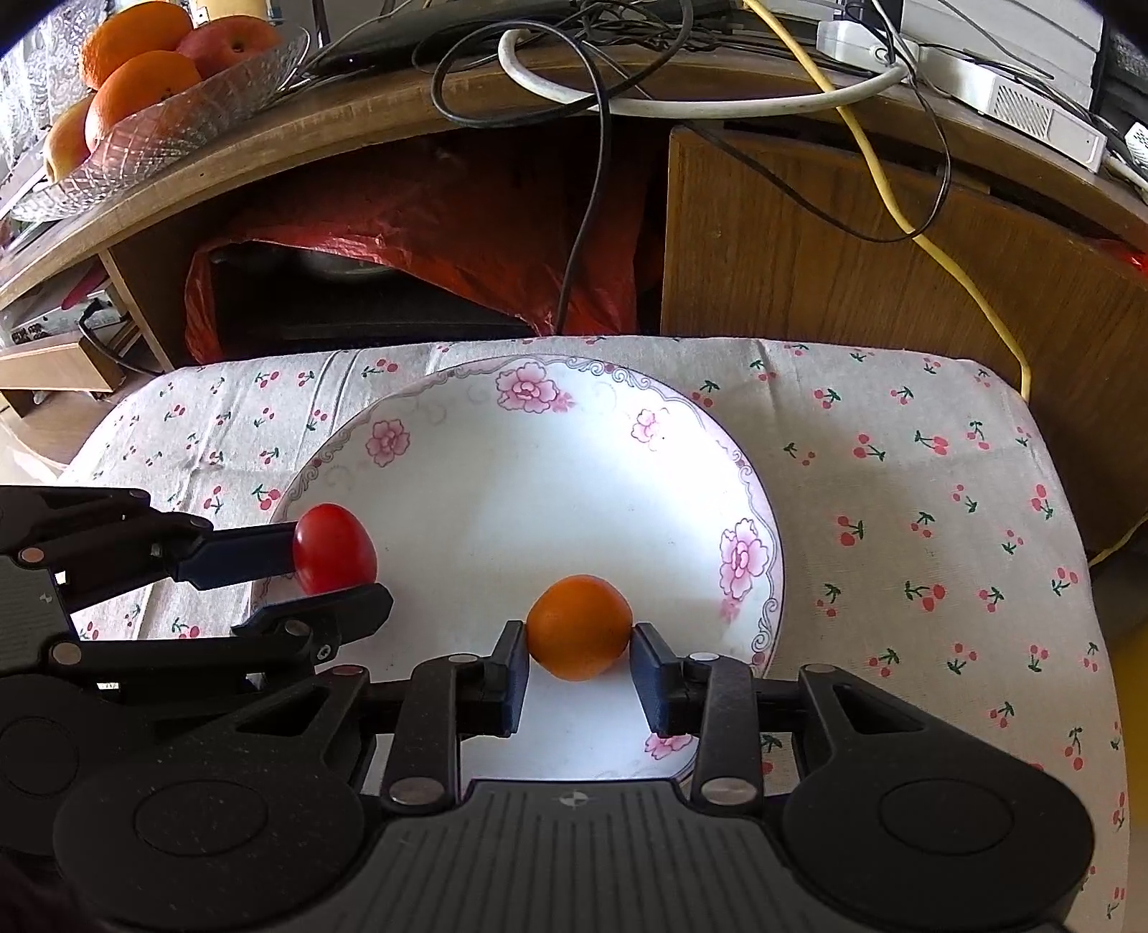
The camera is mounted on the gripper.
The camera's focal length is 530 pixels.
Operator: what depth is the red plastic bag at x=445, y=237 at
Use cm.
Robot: I'd say 29 centimeters.
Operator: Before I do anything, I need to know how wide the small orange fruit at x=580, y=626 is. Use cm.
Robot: About 3 centimeters, judging by the image.
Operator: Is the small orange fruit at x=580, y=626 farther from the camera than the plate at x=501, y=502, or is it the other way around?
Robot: The plate, I'd say.
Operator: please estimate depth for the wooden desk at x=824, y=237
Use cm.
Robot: Depth: 21 centimeters.
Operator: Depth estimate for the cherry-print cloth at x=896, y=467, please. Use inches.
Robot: 8 inches from the camera.
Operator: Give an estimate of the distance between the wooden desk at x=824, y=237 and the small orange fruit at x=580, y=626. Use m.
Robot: That's roughly 0.21 meters.
